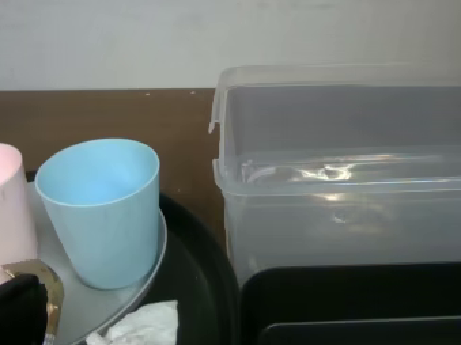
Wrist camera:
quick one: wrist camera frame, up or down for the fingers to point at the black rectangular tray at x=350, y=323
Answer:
Down.
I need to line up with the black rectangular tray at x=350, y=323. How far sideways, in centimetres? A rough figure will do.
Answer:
6 cm right.
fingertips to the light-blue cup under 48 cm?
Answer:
Yes.
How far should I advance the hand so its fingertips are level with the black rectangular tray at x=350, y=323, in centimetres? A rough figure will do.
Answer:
14 cm.
